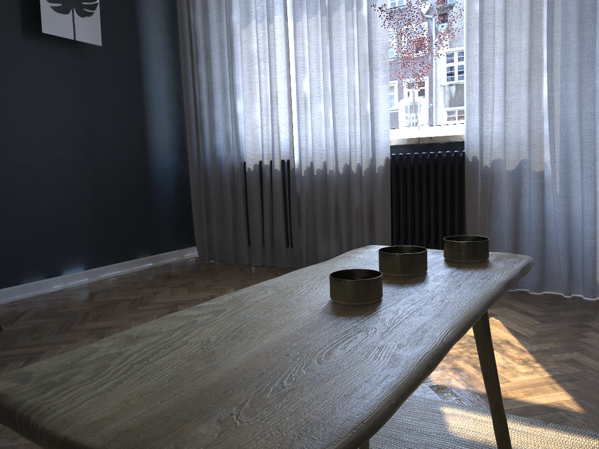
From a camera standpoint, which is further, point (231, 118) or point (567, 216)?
point (231, 118)

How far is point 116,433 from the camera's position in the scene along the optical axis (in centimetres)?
33

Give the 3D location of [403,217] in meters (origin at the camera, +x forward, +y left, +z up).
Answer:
(3.07, -0.62, 0.09)

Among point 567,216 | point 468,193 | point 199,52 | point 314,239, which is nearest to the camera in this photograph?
point 567,216

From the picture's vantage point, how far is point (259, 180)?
3608 millimetres

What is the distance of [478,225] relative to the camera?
278 centimetres

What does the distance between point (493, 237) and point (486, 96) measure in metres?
0.74

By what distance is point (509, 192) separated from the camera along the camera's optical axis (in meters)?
2.67

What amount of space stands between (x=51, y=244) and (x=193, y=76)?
1.53 meters

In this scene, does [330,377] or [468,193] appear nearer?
[330,377]

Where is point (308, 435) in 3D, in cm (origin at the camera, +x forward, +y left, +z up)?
(32, -1, -12)

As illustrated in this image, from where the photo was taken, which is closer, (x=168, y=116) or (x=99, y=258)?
(x=99, y=258)

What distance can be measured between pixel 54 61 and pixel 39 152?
1.89 ft

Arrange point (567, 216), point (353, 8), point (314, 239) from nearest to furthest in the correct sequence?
point (567, 216)
point (353, 8)
point (314, 239)

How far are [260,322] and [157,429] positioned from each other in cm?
22

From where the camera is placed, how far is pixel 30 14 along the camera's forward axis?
304 cm

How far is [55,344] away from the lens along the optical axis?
7.19ft

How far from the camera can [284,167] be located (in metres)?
3.48

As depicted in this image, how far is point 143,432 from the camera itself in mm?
328

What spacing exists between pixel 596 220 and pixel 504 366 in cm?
114

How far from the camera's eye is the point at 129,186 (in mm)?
3683

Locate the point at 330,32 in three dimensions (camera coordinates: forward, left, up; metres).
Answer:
(3.09, -0.18, 1.19)

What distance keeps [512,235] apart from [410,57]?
1265mm
